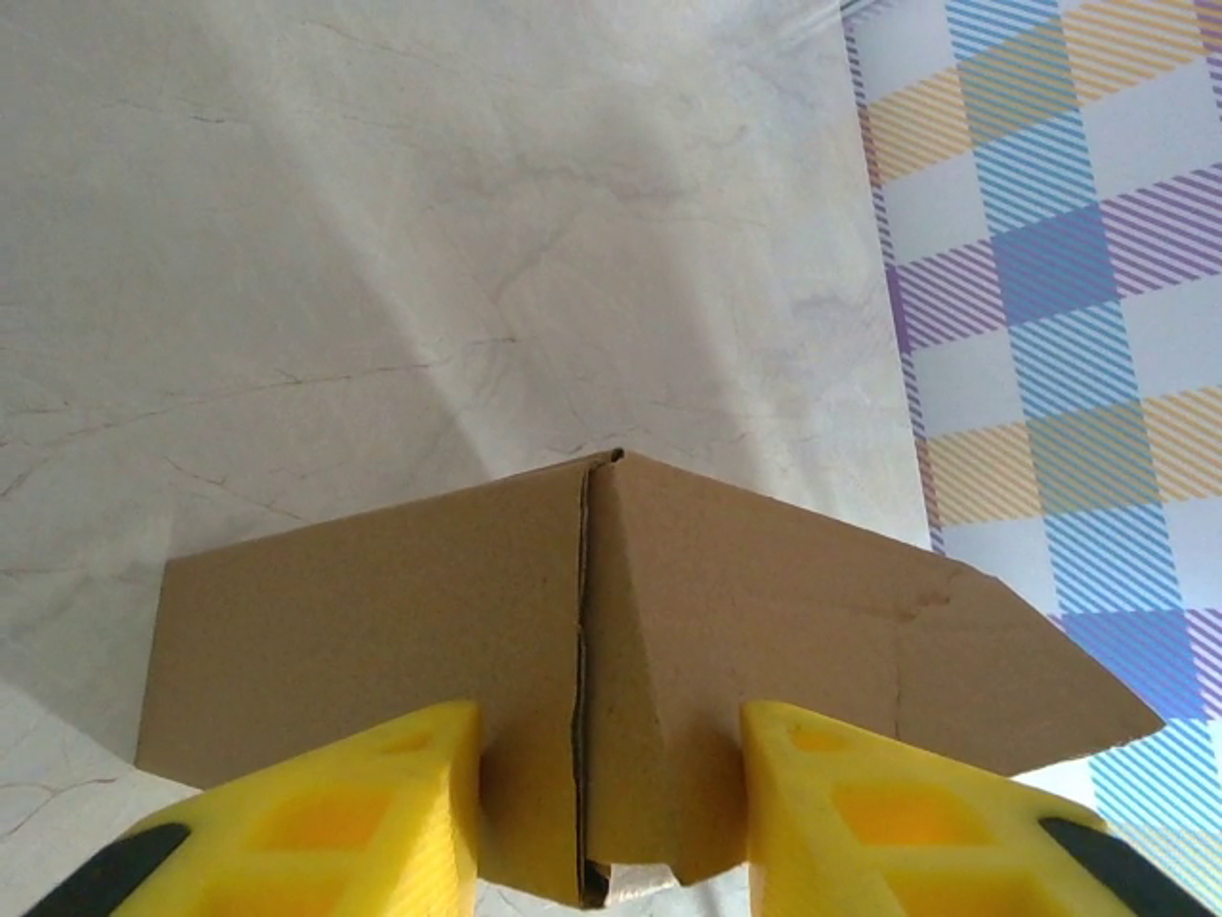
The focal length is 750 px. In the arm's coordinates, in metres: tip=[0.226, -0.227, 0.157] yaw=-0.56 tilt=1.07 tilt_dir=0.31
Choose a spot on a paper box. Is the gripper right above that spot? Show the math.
Paper box: at (342, 631)
Spot straight below the gripper: (606, 744)
Error right in the picture ≈ -0.006 m
Error up in the picture ≈ 0.016 m
Picture right, in the arm's axes = (cos(yaw), sin(yaw)) = (cos(-0.56), sin(-0.56)) = (0.847, -0.531)
Picture up, in the arm's axes = (-sin(yaw), cos(yaw)) = (0.531, 0.847)
Move = error right × picture right + error up × picture up = -0.006 × (0.847, -0.531) + 0.016 × (0.531, 0.847) = (0.003, 0.017) m
New position = tip + move = (0.226, -0.227) + (0.003, 0.017) = (0.229, -0.210) m
Length of the move = √(0.003² + 0.017²) = 0.017 m
Lined up (within 0.02 m)? 0.017 < 0.02, so yes
